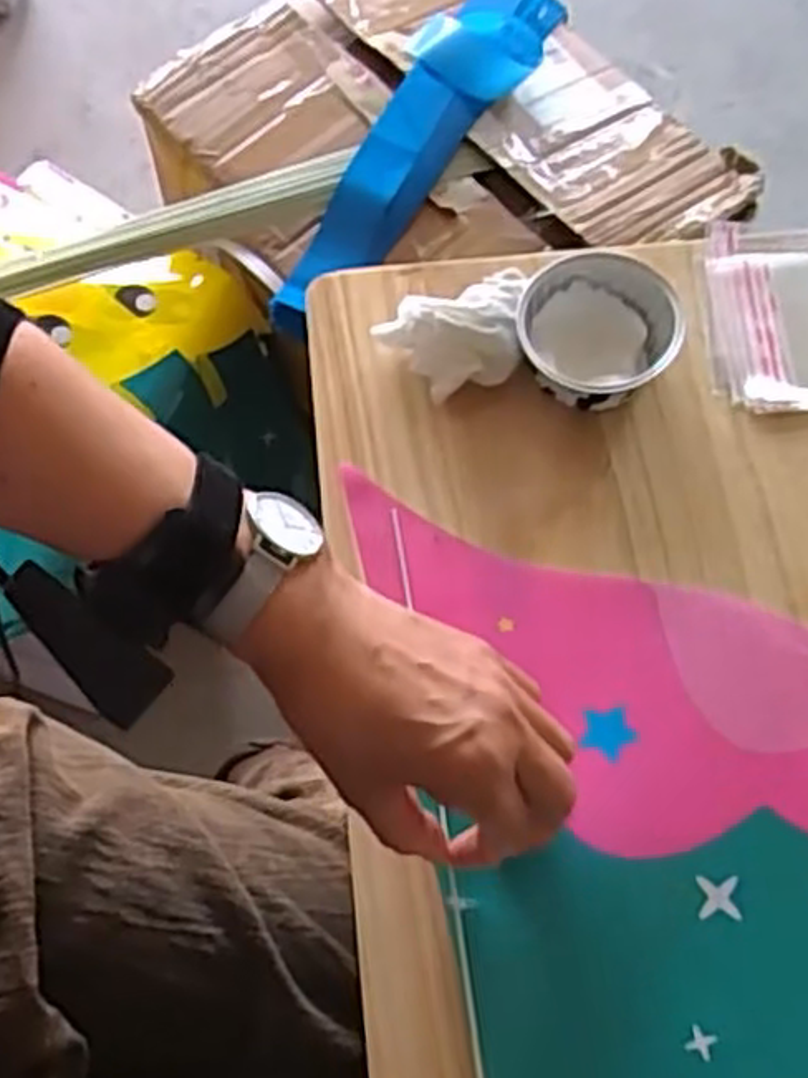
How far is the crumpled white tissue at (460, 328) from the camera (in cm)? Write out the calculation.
Endpoints: (371, 332), (525, 293)
Physical size ≈ 8.2 cm
Apparent size = √((525 − 371)² + (332 − 293)²) = 159 px
Focal length ≈ 1120 px
Depth = focal length × physical size / apparent size = 1120 × 8.2 / 159 = 57.8 cm
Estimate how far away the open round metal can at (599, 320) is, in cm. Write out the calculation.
Endpoints: (515, 329), (683, 329)
Physical size ≈ 8.6 cm
Apparent size = 683 − 515 = 168 px
Depth = focal length × physical size / apparent size = 1120 × 8.6 / 168 = 57.3 cm
